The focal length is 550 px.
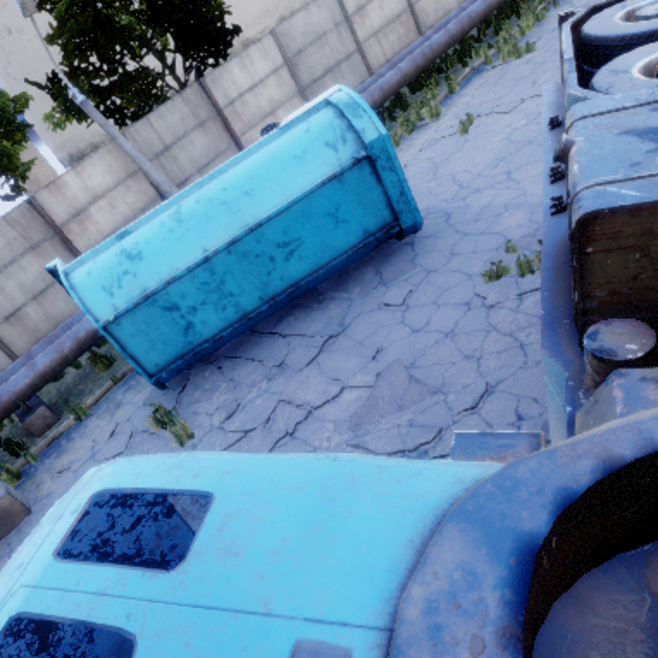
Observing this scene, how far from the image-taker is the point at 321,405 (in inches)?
304

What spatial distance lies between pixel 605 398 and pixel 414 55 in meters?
16.7

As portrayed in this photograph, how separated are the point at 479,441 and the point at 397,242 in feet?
29.2

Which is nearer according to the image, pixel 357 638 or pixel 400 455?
pixel 357 638

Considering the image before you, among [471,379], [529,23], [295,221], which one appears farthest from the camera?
[529,23]

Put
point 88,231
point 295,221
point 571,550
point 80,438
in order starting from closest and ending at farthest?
point 571,550
point 295,221
point 80,438
point 88,231

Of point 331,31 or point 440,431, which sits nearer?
point 440,431

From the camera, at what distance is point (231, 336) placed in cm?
994

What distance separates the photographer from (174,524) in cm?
279

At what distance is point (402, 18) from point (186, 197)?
574 inches

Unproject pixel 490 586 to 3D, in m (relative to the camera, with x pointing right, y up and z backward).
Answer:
(0.42, -0.68, -1.39)

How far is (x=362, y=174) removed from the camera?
917 centimetres

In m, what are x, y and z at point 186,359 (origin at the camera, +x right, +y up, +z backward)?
(-2.49, -0.56, -9.60)

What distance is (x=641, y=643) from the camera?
1.63 m

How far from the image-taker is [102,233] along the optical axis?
15.0m

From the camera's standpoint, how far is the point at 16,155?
1760 centimetres

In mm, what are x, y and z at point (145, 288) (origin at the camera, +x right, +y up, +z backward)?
(-2956, 616, -8923)

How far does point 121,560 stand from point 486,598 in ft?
6.91

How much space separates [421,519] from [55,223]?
1487 cm

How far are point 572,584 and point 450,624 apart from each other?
0.72m

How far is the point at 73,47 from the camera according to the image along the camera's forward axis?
17.0m

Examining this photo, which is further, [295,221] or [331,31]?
[331,31]

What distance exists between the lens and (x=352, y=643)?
144 centimetres
